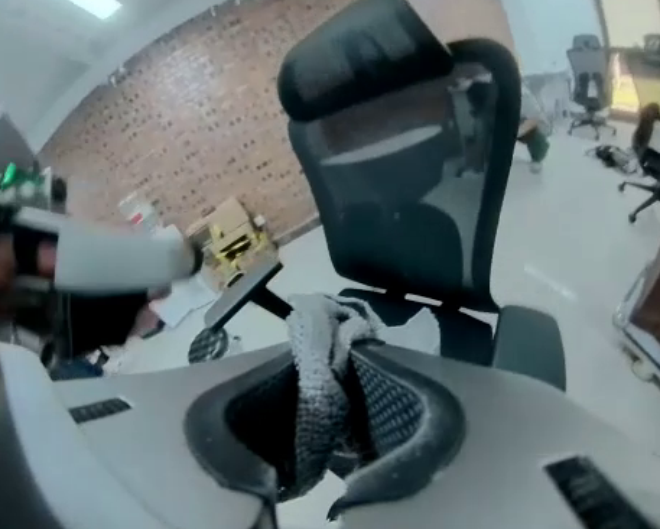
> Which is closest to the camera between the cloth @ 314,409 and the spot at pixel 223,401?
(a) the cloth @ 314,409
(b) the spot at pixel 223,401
b
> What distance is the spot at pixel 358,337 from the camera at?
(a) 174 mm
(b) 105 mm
b
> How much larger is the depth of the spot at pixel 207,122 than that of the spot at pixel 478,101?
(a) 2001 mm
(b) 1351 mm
b
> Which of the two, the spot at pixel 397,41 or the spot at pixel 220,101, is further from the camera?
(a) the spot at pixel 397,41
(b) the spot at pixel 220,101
b
